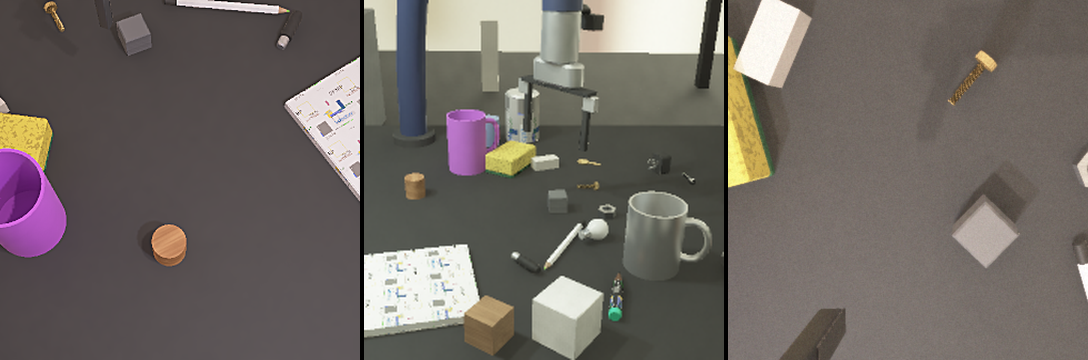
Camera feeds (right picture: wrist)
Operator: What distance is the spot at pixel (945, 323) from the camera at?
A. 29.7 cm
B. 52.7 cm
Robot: A
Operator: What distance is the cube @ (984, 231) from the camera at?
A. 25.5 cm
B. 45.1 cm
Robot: A
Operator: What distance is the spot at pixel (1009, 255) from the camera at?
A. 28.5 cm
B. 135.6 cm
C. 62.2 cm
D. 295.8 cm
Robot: A
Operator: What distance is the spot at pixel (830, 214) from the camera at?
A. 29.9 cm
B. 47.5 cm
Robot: A
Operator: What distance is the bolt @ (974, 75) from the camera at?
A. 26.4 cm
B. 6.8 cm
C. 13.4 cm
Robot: A
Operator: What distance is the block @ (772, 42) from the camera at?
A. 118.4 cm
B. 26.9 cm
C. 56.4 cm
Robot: B
